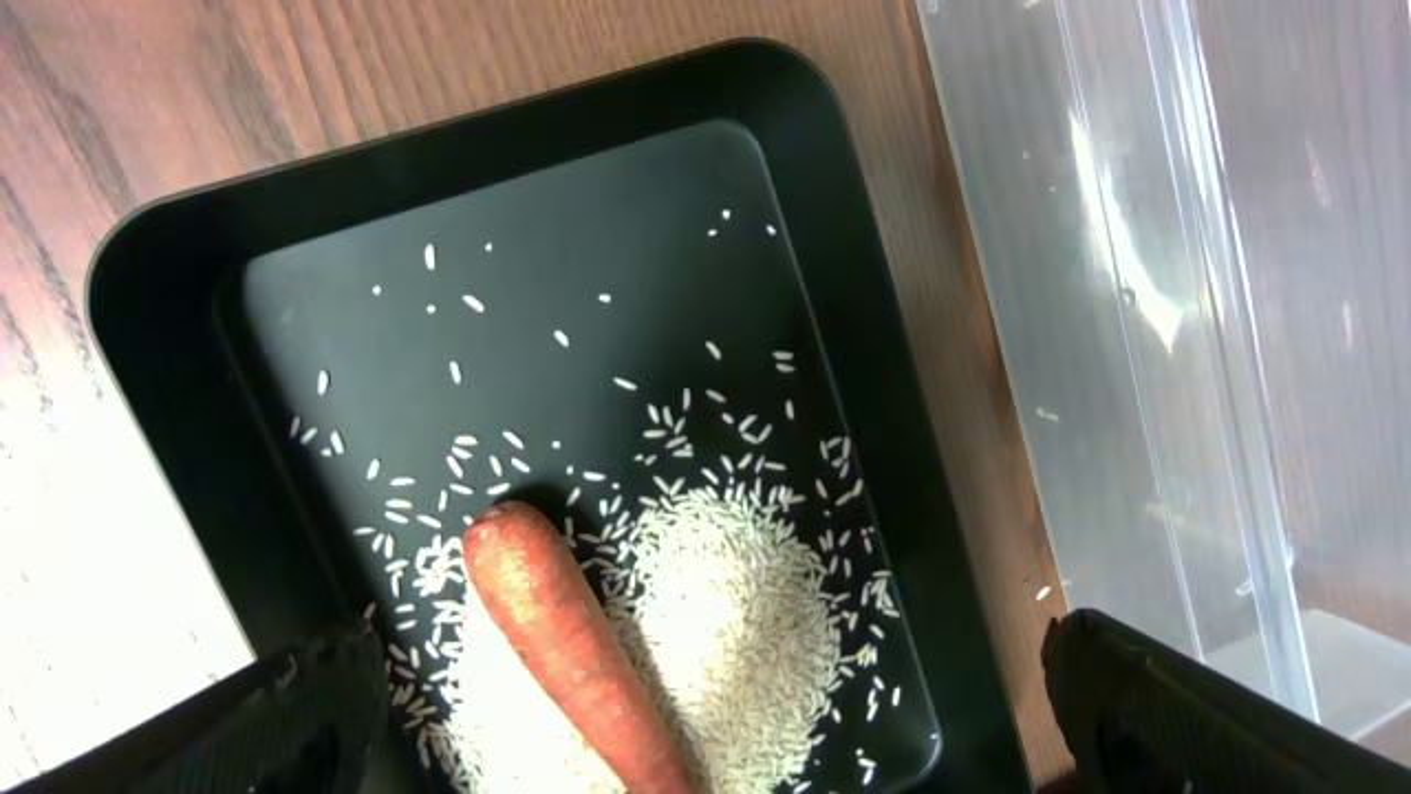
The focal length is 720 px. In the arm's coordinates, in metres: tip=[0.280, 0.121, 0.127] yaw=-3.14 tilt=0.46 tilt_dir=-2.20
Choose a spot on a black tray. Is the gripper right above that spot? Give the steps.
Black tray: pixel (565, 190)
Where the gripper would land: (586, 466)
Error right in the picture ≈ -0.007 m
Error up in the picture ≈ 0.083 m
Picture right, in the arm's axes = (cos(yaw), sin(yaw)) = (cos(-3.14), sin(-3.14)) = (-1.000, -0.002)
Picture up, in the arm's axes = (-sin(yaw), cos(yaw)) = (0.002, -1.000)
Move = error right × picture right + error up × picture up = -0.007 × (-1.000, -0.002) + 0.083 × (0.002, -1.000) = (0.007, -0.083) m
New position = tip + move = (0.280, 0.121) + (0.007, -0.083) = (0.287, 0.038) m
Length of the move = √(0.007² + (-0.083)²) = 0.083 m
Lined up (within 0.02 m)? 0.083 ≥ 0.02, so no
